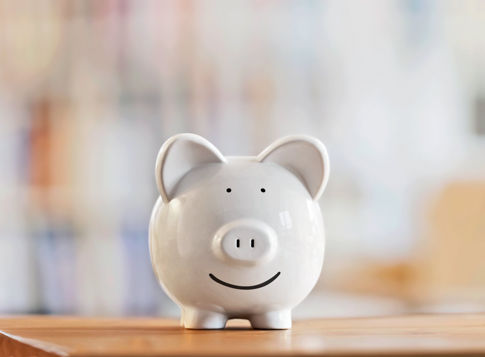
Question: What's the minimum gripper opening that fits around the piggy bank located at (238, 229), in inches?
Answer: It's about 4.6 in across.

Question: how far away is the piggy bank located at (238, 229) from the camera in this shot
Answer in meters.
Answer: Maybe 0.490 m.

